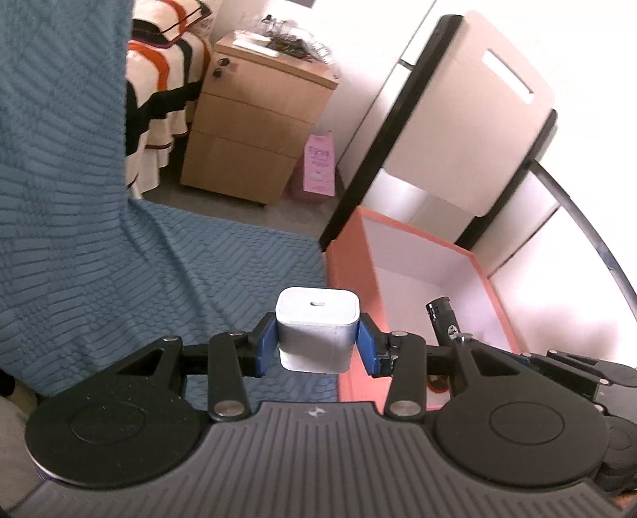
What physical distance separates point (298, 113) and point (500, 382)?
0.99 m

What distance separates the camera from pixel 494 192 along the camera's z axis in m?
0.56

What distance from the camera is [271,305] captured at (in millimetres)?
430

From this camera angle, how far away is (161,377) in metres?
0.07

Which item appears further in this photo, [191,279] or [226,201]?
[226,201]

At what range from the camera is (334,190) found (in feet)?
4.37

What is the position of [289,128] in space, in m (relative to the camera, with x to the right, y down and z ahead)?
(-0.103, -0.413, 0.950)

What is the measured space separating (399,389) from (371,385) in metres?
0.28

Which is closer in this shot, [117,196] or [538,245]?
[117,196]

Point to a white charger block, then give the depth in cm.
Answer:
(317,331), 13.9 cm

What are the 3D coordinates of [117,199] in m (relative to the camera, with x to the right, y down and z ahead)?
(-0.319, -0.079, 0.387)

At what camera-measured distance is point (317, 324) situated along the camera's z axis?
13.7 cm

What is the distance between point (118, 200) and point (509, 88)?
702 millimetres

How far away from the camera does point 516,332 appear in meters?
0.51

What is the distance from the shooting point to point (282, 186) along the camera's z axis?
1142 millimetres

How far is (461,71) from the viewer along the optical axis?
0.38 metres

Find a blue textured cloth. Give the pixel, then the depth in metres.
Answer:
(100, 255), 0.336 metres

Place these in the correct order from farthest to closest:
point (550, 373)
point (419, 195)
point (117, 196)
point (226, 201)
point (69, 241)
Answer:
point (226, 201), point (419, 195), point (117, 196), point (69, 241), point (550, 373)

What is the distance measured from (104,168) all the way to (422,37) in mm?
1319
